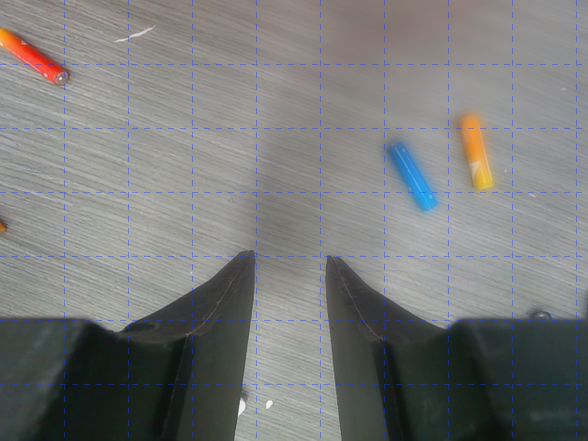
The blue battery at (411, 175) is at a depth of 21 cm.
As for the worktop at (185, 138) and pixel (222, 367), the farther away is the worktop at (185, 138).
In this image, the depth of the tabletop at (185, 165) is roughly 22 cm.
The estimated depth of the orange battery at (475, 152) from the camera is 20 cm.
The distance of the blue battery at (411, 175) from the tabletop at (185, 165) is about 13 cm.
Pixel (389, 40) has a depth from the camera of 21 cm.
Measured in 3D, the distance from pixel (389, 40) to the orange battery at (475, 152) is 8 cm.
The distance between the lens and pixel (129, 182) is 22 cm.
